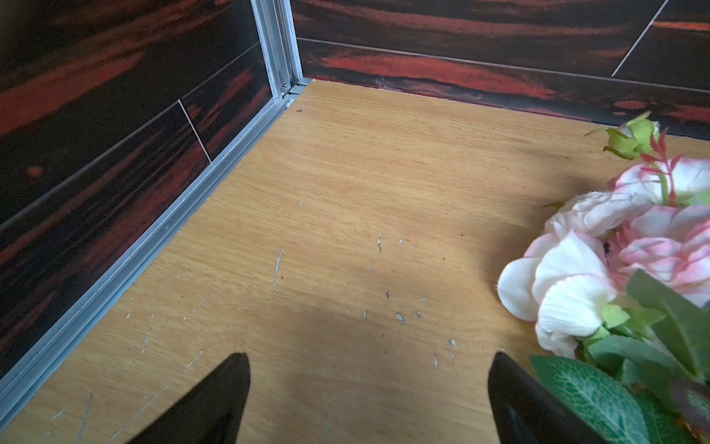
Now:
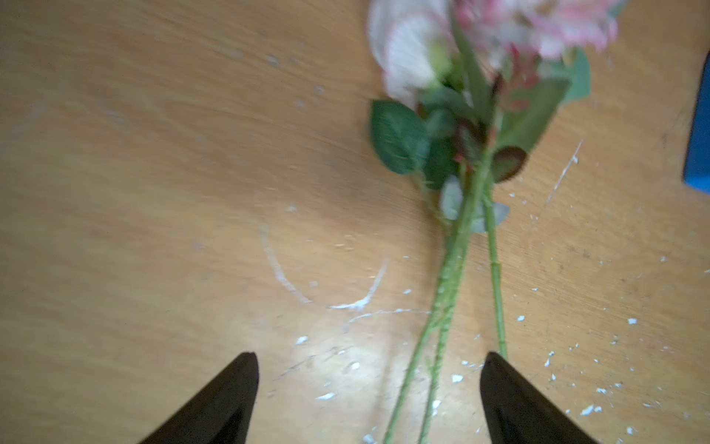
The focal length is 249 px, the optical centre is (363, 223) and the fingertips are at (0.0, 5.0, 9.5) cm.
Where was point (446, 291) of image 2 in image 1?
out of view
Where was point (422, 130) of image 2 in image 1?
[620, 394]
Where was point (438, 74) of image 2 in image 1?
[605, 323]
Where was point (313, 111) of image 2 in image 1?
[451, 370]
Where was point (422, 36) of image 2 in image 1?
[585, 294]
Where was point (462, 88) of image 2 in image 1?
[643, 337]
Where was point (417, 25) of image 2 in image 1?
[576, 284]
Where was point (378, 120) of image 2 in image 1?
[556, 383]
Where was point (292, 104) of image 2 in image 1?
[426, 364]
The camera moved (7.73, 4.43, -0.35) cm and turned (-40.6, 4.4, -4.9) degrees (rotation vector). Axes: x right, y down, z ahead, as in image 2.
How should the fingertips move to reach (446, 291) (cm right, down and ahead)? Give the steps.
In image 1: out of view, so can't triangulate
Estimated depth ≈ 19.1 cm
Right of the camera ≈ 6.4 cm
Down from the camera ≈ 4.9 cm
Offset = (right, down, depth) − fingertips = (6.4, 4.9, 19.1) − (0.0, 5.0, 9.5) = (6.4, -0.1, 9.6) cm
Between the fingers? no
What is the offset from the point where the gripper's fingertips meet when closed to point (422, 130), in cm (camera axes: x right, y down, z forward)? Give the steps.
In image 1: (620, 394)
Lens distortion: small
With the camera's turn undone = (620, 394) rotated by (40.6, -4.4, 4.9) degrees = (537, 208)
Shift in x = 537 − 422 = 115 px
Pixels from centre = 537 − 363 = 174 px
Depth = (focal length × move right − pixels from centre × move ahead) / shift = (249 × 7.73 − 174 × (-0.35)) / 115 = (1924.77 − (-60.9)) / 115 = 1985.67 / 115 = 17.3 cm
Right of the camera ≈ 4.1 cm
Down from the camera ≈ -6.0 cm
Offset = (right, down, depth) − fingertips = (4.1, -6.0, 17.3) − (0.0, 5.0, 9.5) = (4.1, -11.0, 7.8) cm
Between the fingers? no
